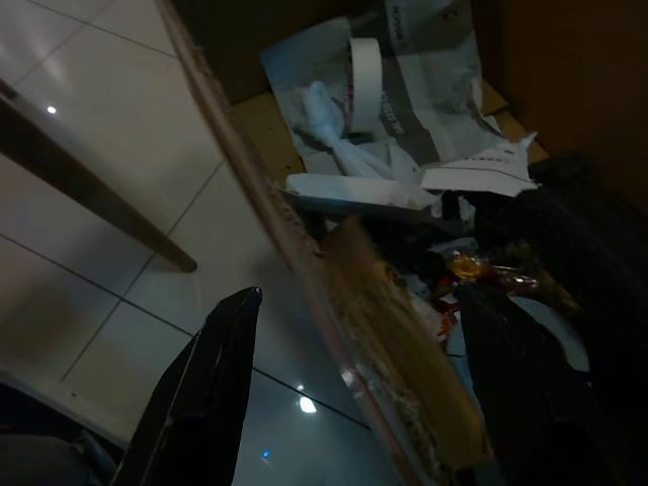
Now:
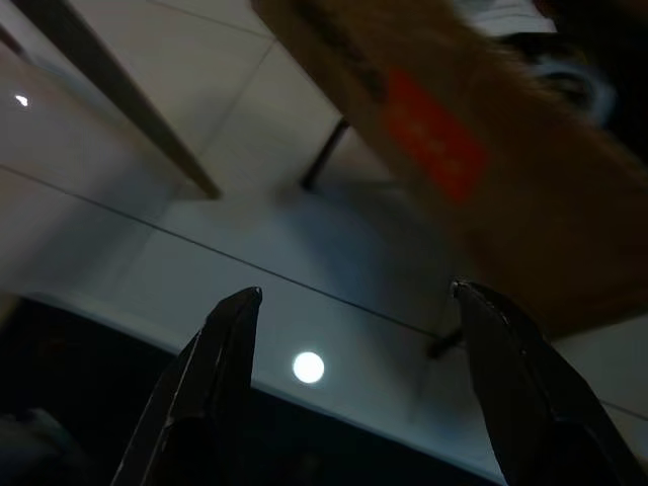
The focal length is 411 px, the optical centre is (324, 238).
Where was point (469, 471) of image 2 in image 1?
out of view
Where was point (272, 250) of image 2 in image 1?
hidden
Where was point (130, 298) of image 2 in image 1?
[88, 377]
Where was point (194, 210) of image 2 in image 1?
[166, 282]
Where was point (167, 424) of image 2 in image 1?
on the gripper
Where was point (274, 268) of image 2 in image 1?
hidden
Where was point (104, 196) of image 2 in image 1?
[77, 263]
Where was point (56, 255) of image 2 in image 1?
[19, 325]
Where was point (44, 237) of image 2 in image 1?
[10, 305]
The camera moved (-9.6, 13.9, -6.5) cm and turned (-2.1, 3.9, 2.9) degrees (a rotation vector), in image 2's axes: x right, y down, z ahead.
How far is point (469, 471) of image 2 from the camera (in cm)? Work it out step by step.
Same point in image 1: out of view, so can't triangulate
Estimated depth ≈ 68.4 cm
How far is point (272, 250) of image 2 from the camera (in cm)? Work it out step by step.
Same point in image 1: hidden, so can't triangulate
Estimated depth ≈ 85.3 cm
